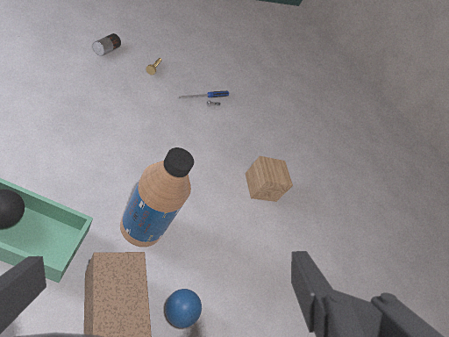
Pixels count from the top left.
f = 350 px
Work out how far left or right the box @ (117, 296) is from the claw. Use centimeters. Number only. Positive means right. -8.4
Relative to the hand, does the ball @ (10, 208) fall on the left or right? left
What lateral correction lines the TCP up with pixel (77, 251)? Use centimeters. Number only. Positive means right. -15.2
